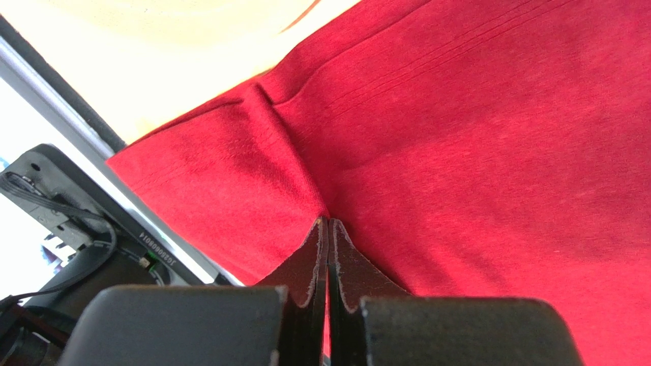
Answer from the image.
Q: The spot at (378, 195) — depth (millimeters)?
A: about 180 mm
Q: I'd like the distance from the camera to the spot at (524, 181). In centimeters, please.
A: about 16.1 cm
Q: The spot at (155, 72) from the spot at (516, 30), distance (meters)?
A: about 0.166 m
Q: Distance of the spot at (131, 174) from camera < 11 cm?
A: no
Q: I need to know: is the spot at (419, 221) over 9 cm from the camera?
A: yes
